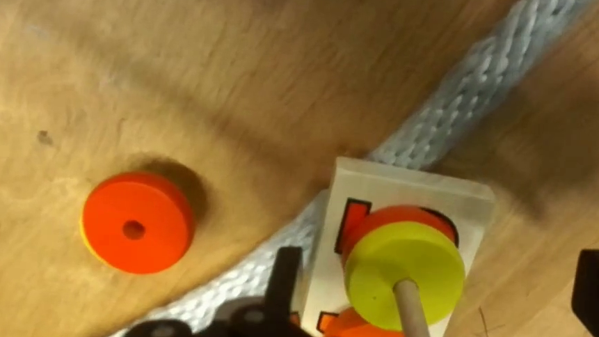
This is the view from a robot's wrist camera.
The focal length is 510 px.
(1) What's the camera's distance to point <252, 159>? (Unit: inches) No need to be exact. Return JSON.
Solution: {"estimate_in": 7}
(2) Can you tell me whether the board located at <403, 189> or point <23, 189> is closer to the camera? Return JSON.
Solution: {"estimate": "board located at <403, 189>"}
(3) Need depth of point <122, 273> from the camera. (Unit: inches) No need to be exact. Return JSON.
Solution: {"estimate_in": 8}
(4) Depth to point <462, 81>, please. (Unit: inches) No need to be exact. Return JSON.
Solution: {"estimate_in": 6}
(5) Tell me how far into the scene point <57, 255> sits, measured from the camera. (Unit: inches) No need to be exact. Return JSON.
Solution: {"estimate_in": 8}
